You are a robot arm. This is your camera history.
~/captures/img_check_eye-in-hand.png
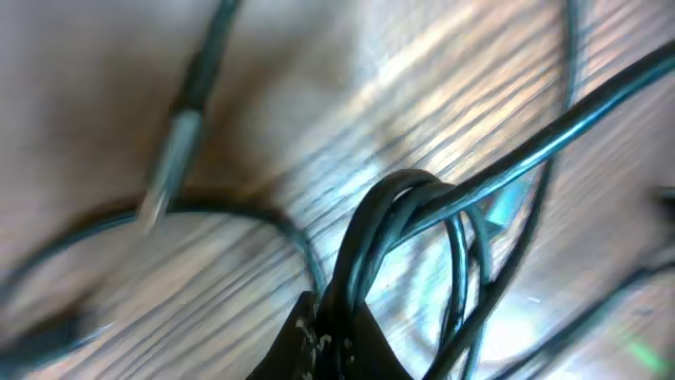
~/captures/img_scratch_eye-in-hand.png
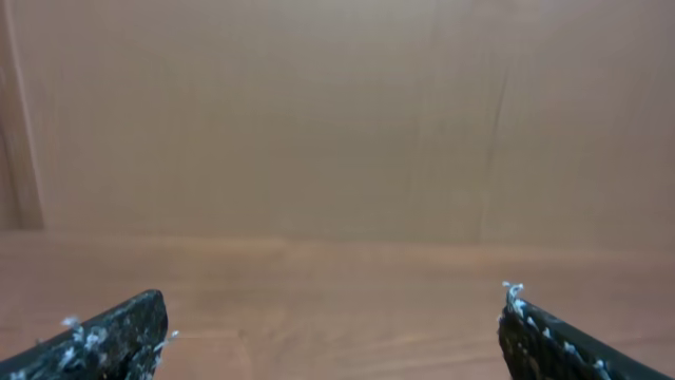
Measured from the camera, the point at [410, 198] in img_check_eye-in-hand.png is ten centimetres away.
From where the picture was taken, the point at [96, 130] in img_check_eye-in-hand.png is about ten centimetres away.
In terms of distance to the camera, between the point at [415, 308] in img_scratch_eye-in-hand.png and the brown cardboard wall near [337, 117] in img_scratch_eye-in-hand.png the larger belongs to the brown cardboard wall near [337, 117] in img_scratch_eye-in-hand.png.
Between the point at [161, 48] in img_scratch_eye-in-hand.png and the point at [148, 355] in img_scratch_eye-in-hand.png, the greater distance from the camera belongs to the point at [161, 48] in img_scratch_eye-in-hand.png.
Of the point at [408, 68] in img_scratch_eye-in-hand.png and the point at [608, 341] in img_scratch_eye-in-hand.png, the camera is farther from the point at [408, 68] in img_scratch_eye-in-hand.png.
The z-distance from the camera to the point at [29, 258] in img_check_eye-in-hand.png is eleven centimetres.
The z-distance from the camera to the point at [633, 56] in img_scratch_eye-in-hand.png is fifty-nine centimetres.
